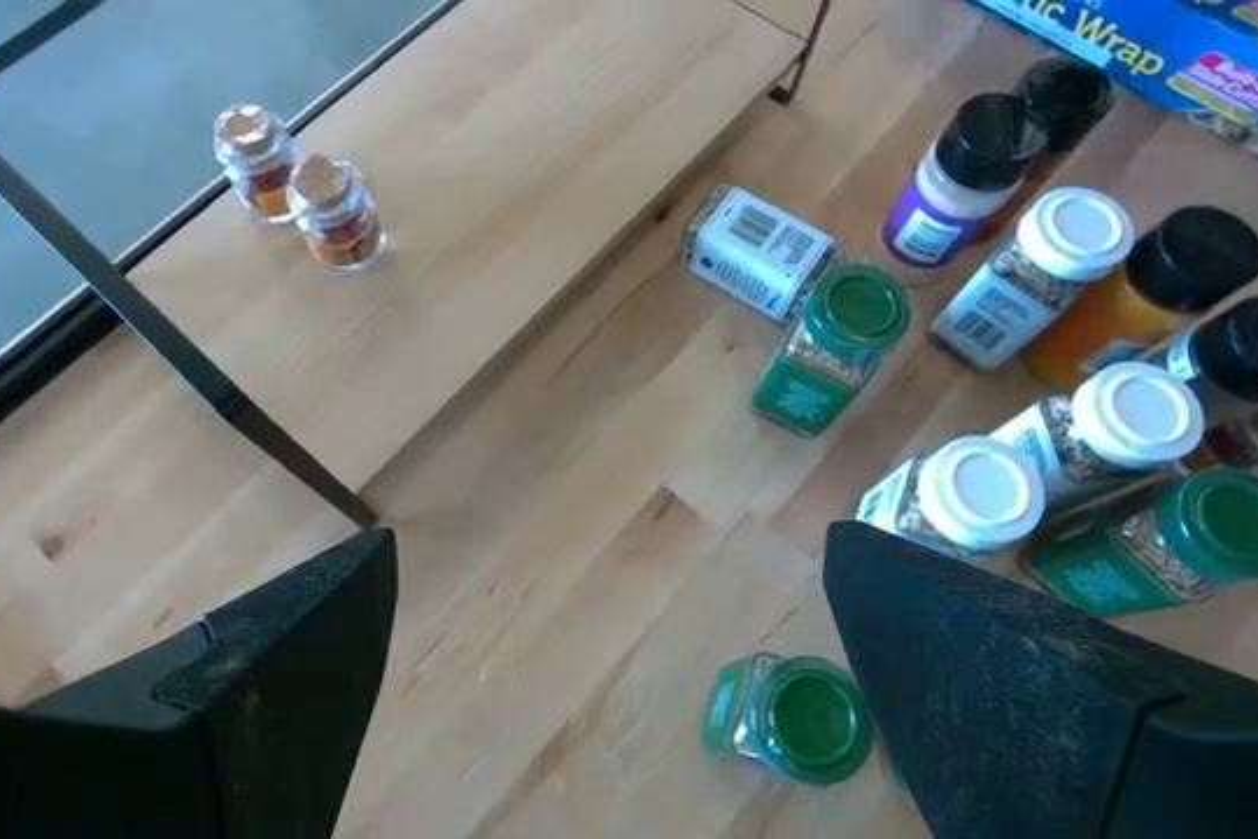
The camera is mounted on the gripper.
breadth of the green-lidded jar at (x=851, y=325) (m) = 0.041
